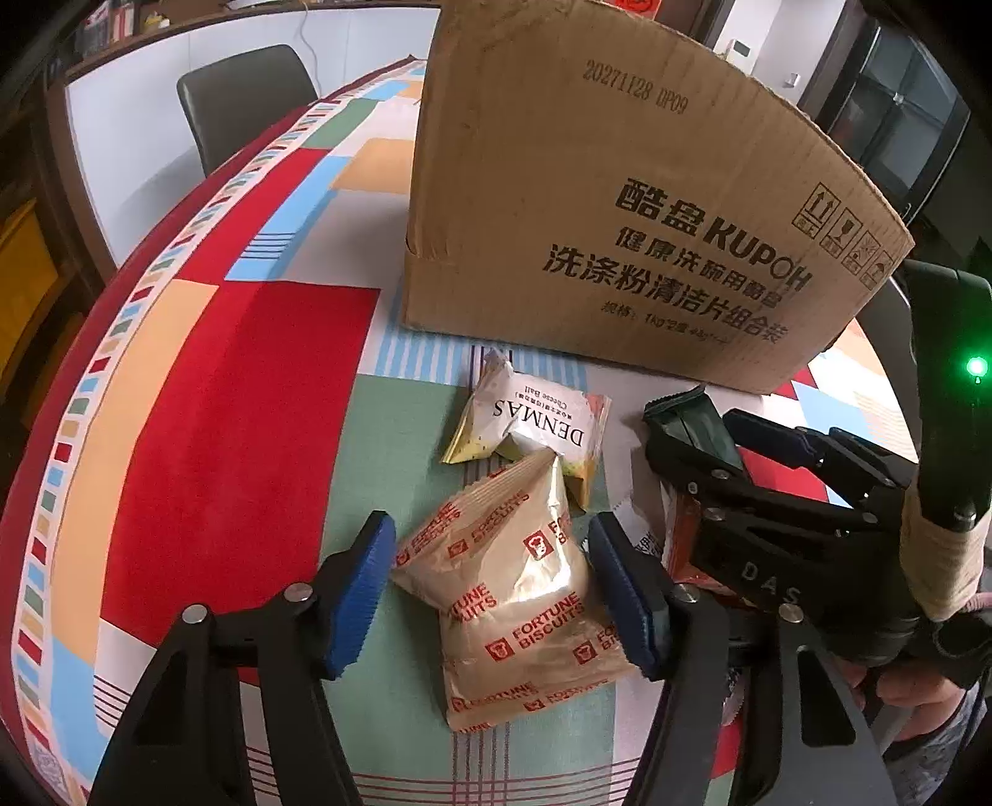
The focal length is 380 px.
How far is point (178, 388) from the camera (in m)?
0.13
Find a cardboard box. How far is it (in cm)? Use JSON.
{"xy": [614, 197], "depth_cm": 10.6}
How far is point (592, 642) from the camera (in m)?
0.09
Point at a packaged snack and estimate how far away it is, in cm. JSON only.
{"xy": [514, 415], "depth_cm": 12.9}
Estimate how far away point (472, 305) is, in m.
0.15
